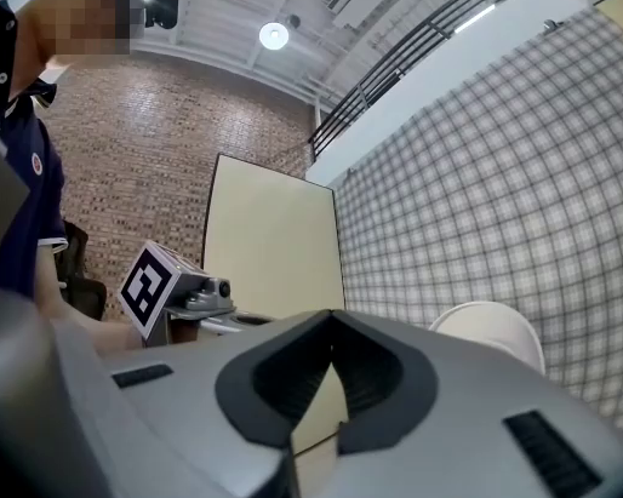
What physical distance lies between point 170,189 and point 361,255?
271.7 cm

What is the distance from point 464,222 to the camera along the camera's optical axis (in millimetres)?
517

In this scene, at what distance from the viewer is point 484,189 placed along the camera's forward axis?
1.450 ft

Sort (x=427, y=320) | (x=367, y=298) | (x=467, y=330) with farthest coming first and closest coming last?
(x=367, y=298)
(x=427, y=320)
(x=467, y=330)

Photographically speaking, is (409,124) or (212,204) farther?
(212,204)

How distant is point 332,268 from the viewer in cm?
125.2

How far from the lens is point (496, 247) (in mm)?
424

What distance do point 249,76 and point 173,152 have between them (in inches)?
117.15

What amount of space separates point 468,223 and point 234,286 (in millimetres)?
1046

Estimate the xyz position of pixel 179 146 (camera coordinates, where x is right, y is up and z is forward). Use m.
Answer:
(-2.166, 1.582, 2.361)

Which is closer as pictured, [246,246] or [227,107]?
[246,246]

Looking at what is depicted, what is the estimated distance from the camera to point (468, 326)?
36.1cm

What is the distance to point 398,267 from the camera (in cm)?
81.8

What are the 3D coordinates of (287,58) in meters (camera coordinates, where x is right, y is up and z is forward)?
(-0.676, 4.471, 3.022)

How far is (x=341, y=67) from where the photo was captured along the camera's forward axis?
9.967ft

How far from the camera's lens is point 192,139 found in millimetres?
2470

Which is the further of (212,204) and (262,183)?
(262,183)

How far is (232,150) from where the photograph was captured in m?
2.77

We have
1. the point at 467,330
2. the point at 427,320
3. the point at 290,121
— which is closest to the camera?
the point at 467,330

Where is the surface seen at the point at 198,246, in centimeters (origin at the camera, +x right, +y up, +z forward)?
(-150.9, 0.4, 227.5)

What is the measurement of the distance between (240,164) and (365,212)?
81.9cm

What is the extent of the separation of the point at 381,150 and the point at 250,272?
0.98 m

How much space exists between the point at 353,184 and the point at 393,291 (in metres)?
0.72
